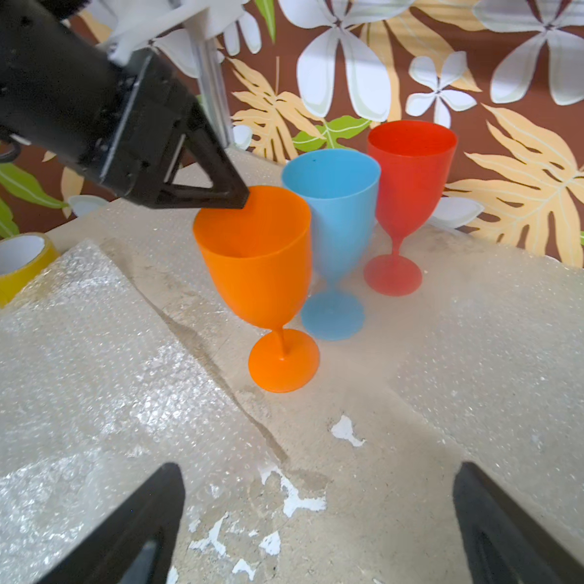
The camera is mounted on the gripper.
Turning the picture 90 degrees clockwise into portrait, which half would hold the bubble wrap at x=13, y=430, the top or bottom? top
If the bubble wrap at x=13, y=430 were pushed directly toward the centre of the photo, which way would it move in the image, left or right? right
